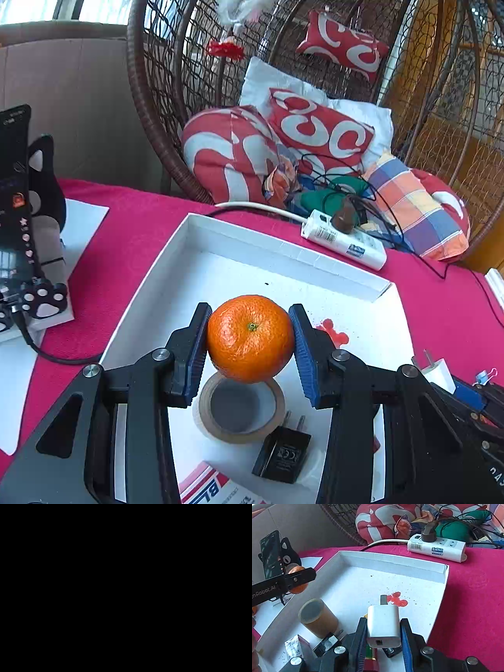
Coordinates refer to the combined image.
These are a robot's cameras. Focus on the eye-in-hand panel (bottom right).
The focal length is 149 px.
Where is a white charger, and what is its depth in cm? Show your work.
Pixel: (383, 625)
Edges: (367, 621), (399, 621)
Apparent size = 399 − 367 = 32 px
Physical size ≈ 2.5 cm
Depth = focal length × physical size ÷ apparent size = 149 × 2.5 ÷ 32 = 11.6 cm
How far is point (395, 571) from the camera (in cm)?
29.1
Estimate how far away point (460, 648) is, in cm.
16.3
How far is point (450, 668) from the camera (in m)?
0.064
